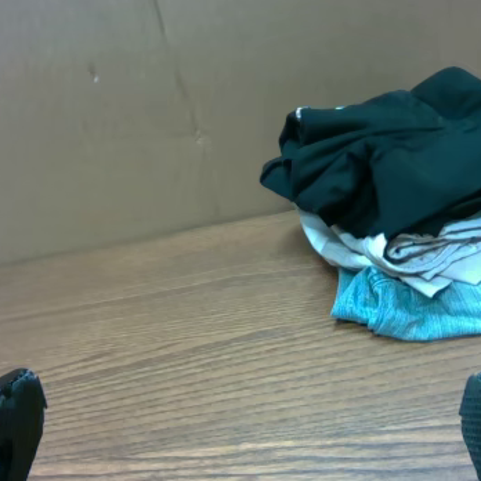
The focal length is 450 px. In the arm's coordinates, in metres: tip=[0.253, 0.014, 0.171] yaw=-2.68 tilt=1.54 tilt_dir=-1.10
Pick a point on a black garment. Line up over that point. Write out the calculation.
Black garment: pixel (398, 162)
Spot straight below the gripper: below the image
Offset right in the image ~ 0.099 m
Offset up in the image ~ 0.250 m
Image right, in the arm's axes = (cos(yaw), sin(yaw)) = (cos(-2.68), sin(-2.68)) = (-0.895, -0.445)
Image up, in the arm's axes = (-sin(yaw), cos(yaw)) = (0.445, -0.895)
Move = offset right * image right + offset up * image up = 0.099 * (-0.895, -0.445) + 0.250 * (0.445, -0.895) = (0.023, -0.268) m
Target = tip + move = (0.253, 0.014) + (0.023, -0.268) = (0.276, -0.254) m
Distance to move = sqrt(0.023**2 + (-0.268)**2) = 0.269 m
Lined up to begin with (within 0.02 m)? 0.269 >= 0.02, so no
